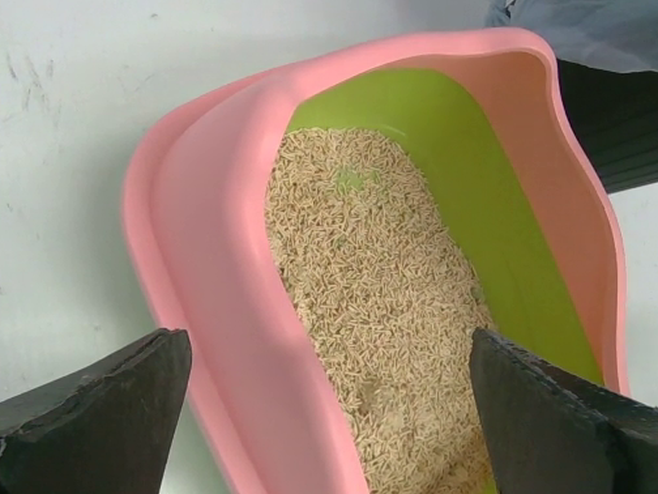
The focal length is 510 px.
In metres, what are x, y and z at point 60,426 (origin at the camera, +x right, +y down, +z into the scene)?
(-0.043, 0.029, 0.079)

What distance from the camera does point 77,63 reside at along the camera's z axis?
0.318 m

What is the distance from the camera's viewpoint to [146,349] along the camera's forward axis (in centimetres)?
12.0

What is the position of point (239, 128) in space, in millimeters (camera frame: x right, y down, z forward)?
(-33, -44, 193)

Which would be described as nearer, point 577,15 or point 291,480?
point 291,480

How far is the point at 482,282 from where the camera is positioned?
1.394 ft

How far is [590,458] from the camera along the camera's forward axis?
0.254 feet

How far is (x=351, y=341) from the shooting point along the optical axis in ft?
1.115

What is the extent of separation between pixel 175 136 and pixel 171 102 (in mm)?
108

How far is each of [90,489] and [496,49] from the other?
0.281 meters

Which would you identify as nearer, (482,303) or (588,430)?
(588,430)

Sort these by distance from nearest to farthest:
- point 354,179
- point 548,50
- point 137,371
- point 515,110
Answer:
1. point 137,371
2. point 548,50
3. point 515,110
4. point 354,179

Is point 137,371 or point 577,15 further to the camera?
point 577,15

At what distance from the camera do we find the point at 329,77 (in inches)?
9.06

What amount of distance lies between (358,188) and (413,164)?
0.059m

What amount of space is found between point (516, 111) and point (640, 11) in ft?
0.279

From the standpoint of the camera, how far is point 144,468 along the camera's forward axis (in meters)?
0.114

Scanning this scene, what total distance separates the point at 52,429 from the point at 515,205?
35.7 centimetres

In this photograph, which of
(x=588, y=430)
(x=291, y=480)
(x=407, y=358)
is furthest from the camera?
(x=407, y=358)

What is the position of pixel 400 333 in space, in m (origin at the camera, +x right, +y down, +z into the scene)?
(0.052, 0.064, 0.371)

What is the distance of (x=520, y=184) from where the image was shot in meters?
0.369

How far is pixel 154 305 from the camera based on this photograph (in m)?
0.228

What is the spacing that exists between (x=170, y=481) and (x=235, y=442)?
88 millimetres
